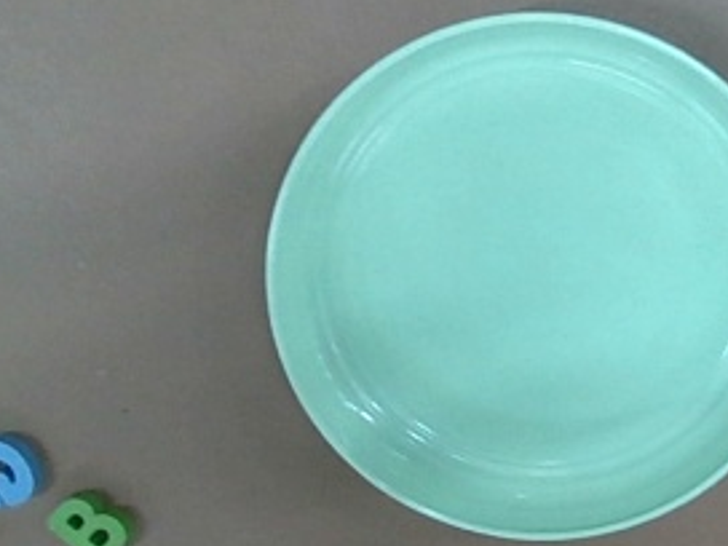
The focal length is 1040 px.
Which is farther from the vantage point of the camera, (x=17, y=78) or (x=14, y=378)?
(x=14, y=378)

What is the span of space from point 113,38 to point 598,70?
178mm

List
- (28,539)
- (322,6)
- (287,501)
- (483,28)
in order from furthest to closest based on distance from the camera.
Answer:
(28,539) > (287,501) > (322,6) > (483,28)

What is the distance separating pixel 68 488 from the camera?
464mm

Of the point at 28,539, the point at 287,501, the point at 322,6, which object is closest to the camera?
the point at 322,6

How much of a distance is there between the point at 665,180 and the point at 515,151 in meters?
0.056

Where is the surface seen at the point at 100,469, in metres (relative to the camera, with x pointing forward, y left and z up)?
(0.458, 0.109, -0.083)

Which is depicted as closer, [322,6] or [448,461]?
[322,6]

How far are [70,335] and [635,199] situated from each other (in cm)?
23.2

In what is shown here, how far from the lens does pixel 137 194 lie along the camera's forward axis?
0.419 metres

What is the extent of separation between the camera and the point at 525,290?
15.47 inches

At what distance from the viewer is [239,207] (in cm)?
41.2

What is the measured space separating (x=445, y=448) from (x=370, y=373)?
0.139ft

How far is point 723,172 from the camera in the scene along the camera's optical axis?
361 mm

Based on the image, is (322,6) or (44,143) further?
(44,143)

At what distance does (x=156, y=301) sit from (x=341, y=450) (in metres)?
0.096

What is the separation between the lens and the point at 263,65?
39.4 cm

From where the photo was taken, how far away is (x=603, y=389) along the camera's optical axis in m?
0.396

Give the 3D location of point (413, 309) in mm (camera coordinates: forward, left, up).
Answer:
(404, -20, -14)

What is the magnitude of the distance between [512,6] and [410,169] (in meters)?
0.069

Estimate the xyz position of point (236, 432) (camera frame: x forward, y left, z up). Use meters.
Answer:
(0.440, 0.051, -0.066)

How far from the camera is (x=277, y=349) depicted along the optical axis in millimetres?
425

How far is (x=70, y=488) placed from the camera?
464mm
